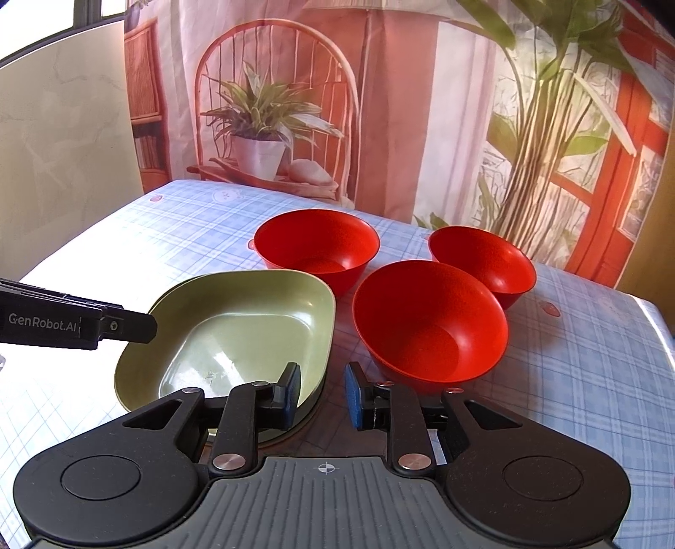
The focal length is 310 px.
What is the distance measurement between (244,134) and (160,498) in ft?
2.200

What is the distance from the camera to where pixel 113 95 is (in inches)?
28.17

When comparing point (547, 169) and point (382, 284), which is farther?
point (547, 169)

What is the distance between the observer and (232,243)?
0.375 metres

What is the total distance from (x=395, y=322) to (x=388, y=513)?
0.228 m

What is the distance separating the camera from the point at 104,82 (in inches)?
26.15

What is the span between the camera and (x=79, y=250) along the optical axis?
0.377 m

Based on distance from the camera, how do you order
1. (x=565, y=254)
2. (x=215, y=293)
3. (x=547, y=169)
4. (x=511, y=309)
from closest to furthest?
(x=215, y=293)
(x=511, y=309)
(x=547, y=169)
(x=565, y=254)

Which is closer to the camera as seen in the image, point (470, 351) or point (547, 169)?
point (470, 351)

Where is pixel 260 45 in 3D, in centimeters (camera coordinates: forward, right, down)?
(44.4, -12.3, -46.3)

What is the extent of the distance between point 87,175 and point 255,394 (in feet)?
3.860

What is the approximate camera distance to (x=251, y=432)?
2.62 inches

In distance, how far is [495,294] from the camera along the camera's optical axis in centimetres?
24.8

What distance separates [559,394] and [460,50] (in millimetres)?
453

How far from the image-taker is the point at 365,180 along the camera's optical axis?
21.26 inches

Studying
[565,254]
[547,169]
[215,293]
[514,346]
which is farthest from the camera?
[565,254]

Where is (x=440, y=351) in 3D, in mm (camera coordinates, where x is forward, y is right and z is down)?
(249, 96, 48)

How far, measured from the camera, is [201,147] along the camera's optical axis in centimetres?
66.8

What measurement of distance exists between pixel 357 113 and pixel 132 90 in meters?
0.705

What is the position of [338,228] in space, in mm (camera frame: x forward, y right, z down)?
(324, 13, -68)

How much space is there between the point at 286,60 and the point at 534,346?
22.60 inches

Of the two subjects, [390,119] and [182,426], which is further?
[390,119]

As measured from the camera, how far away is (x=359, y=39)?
0.375m
